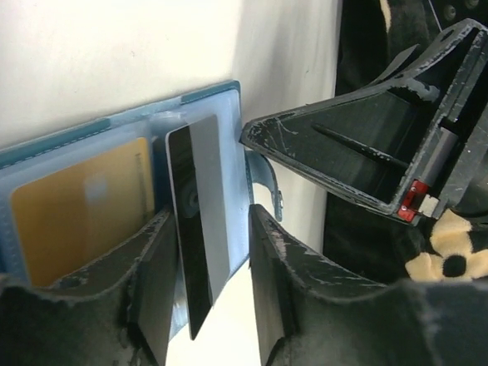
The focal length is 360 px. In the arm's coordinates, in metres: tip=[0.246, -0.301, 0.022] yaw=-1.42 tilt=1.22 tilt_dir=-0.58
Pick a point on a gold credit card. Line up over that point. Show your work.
Gold credit card: pixel (85, 207)
Where the gripper would land: (196, 210)
Gap right in the image ≈ -0.057 m
Gap up in the image ≈ 0.012 m
Image right, in the arm's axes = (cos(yaw), sin(yaw)) = (cos(-1.42), sin(-1.42)) = (0.150, -0.989)
Image up, in the arm's axes = (-sin(yaw), cos(yaw)) = (0.989, 0.150)
Move = gap right · image right + gap up · image up = -0.057 · (0.150, -0.989) + 0.012 · (0.989, 0.150) = (0.003, 0.058) m
Target = tip + move = (0.246, -0.301) + (0.003, 0.058) = (0.249, -0.243) m
Length of the move = √(0.003² + 0.058²) = 0.058 m
Lined up already (within 0.02 m)? 0.058 ≥ 0.02, so no
